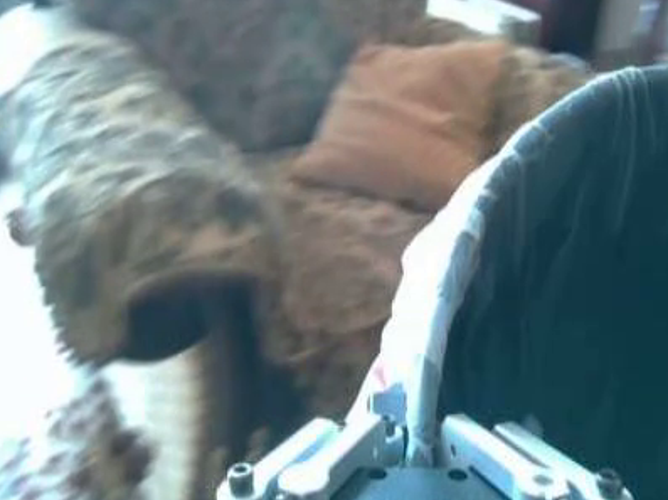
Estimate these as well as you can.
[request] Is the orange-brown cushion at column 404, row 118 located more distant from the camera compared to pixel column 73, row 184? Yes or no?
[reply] yes
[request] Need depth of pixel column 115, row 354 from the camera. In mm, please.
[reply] 669 millimeters
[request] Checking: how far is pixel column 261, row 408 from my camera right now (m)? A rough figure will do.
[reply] 0.88 meters
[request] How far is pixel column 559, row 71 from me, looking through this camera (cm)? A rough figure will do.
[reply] 121 centimeters
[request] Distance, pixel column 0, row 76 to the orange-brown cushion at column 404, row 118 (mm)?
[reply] 797 millimeters
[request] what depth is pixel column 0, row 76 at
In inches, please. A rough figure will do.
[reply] 41 inches
